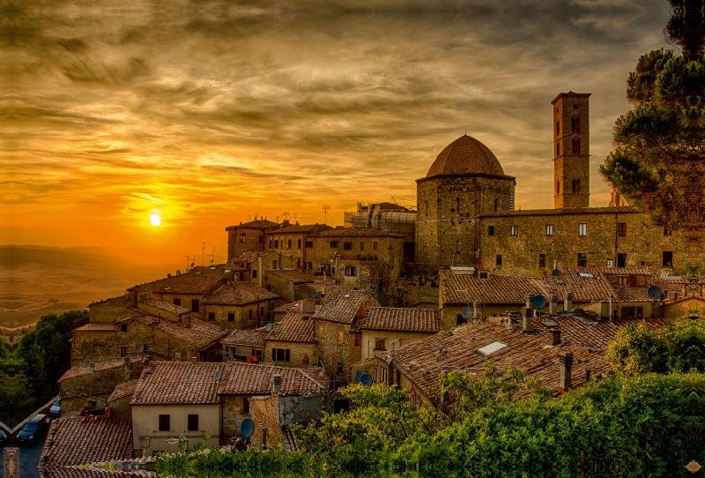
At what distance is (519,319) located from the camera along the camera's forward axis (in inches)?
712

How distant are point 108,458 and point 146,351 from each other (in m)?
11.2

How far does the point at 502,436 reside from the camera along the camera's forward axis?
261 inches

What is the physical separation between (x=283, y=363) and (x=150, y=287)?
62.2 feet

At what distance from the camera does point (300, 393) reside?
18281 millimetres

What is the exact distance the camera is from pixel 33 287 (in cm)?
2842

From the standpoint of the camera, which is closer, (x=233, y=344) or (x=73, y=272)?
(x=233, y=344)

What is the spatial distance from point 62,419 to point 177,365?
5335mm

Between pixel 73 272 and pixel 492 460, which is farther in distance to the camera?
pixel 73 272

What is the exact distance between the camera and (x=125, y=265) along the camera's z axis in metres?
74.8

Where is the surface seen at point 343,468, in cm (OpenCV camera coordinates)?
(-13, 331, 712)

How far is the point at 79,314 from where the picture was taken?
46.2 meters

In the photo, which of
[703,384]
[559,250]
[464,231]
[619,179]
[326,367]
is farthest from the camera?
[464,231]

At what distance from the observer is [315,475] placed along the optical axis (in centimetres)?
701

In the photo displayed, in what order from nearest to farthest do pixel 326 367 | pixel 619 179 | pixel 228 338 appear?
pixel 619 179 < pixel 326 367 < pixel 228 338

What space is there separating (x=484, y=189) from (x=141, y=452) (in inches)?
1482

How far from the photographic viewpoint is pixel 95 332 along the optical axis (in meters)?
31.2

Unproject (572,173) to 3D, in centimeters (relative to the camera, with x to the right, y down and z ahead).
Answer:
(2391, -714, 5375)

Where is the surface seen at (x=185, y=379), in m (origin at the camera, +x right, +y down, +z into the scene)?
(-7.45, 6.27, 22.06)

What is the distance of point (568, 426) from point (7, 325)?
2003cm

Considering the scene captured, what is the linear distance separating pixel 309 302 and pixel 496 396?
25.9 m

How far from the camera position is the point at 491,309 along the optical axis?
24.2 metres

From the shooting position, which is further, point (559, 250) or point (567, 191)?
point (567, 191)
